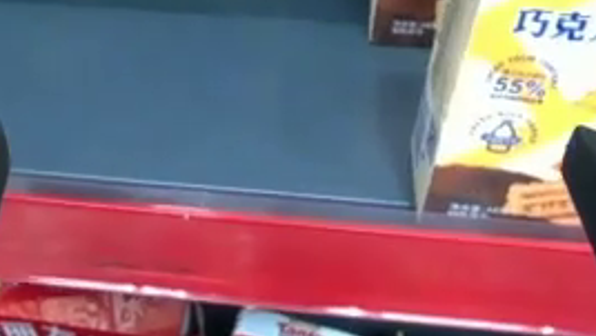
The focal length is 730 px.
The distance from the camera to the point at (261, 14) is 14.9 in.
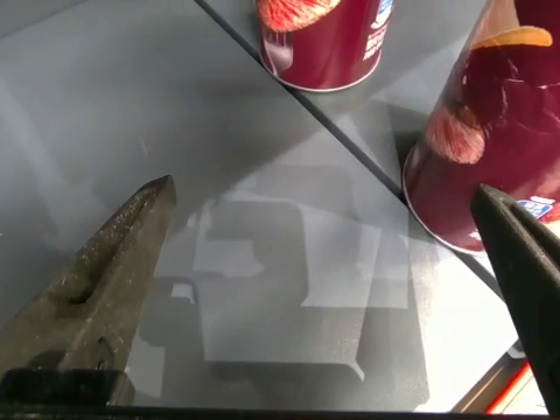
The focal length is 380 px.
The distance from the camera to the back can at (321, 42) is 6.8 in.
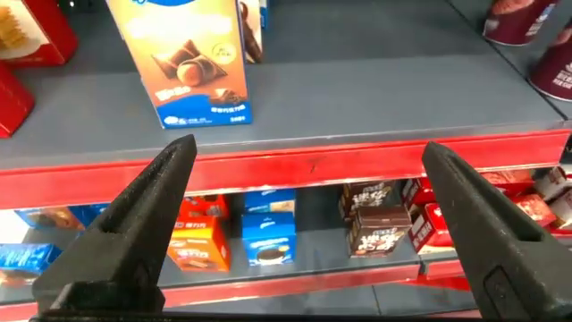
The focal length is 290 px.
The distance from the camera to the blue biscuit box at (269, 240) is 21.6 in.
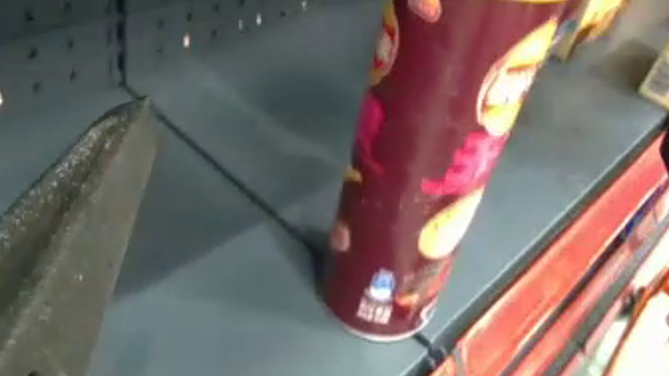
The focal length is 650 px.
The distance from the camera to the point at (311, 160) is 17.5 in.
